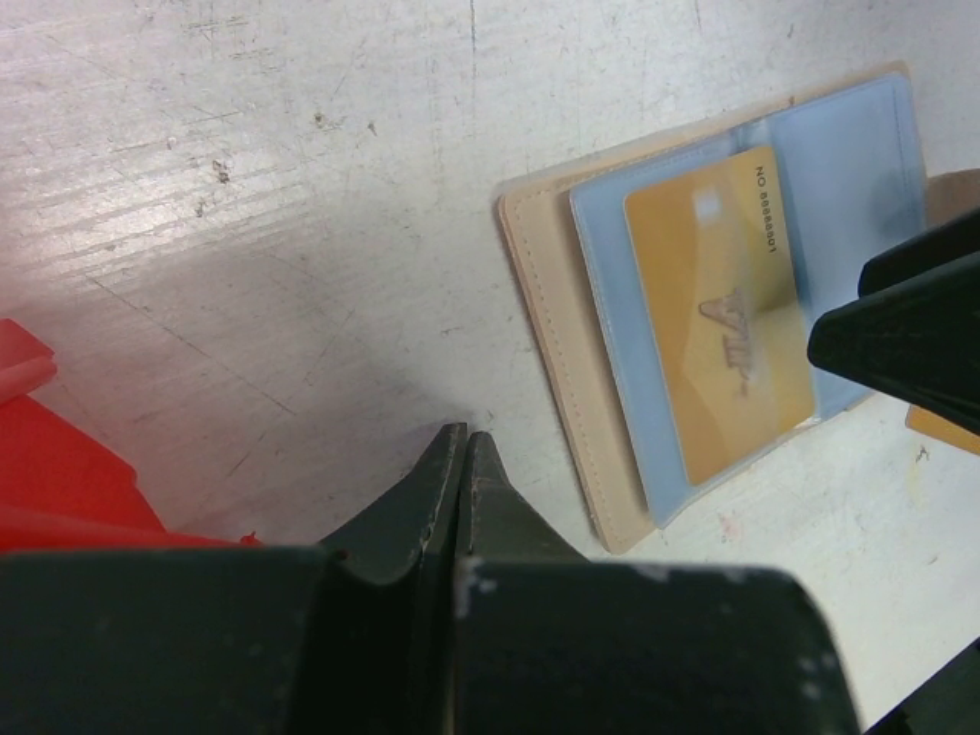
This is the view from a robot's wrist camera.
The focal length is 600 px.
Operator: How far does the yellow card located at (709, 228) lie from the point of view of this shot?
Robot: The depth is 166 millimetres.
